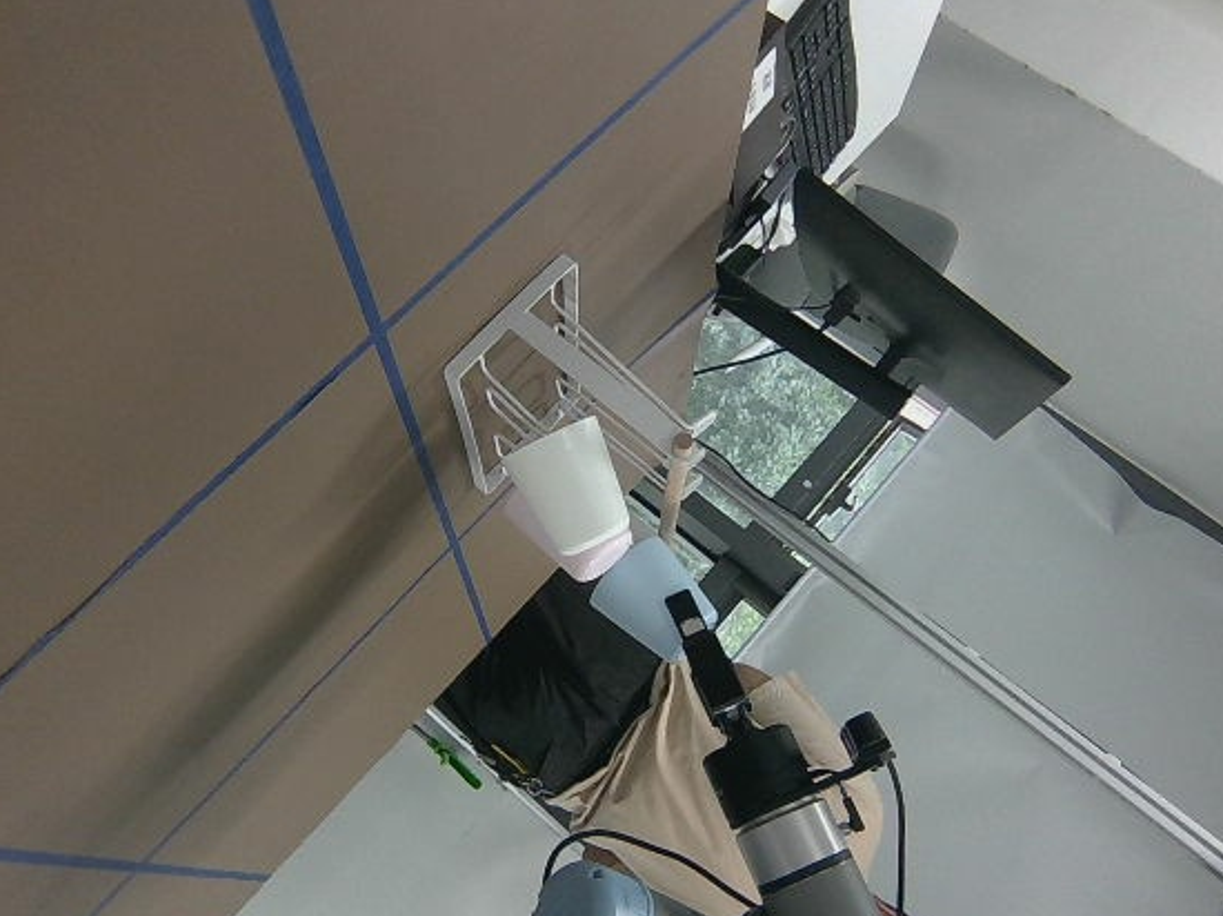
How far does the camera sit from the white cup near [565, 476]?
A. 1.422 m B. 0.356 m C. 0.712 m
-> C
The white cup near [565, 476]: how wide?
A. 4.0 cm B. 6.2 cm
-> B
